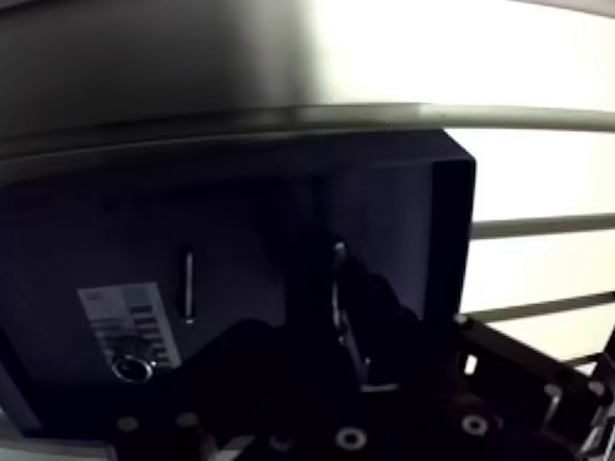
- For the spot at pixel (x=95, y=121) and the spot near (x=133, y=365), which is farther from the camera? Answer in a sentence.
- Given the spot at pixel (x=95, y=121) and the spot near (x=133, y=365), the farther one from the lens is the spot near (x=133, y=365).
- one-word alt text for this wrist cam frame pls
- Bin
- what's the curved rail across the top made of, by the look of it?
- Smooth metal, probably steel
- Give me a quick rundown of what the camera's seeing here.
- A dark, bluish-black open container fills much of the view, with a pale printed label and a slim shiny piece inside it. Dark gripper hardware with round fasteners runs along the bottom edge. A curved metallic band crosses the top, and the right side is very bright with a few dark bars across it.
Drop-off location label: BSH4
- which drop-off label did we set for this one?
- The drop-off label is BSH4.
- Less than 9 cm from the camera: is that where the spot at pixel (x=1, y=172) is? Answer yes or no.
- No.
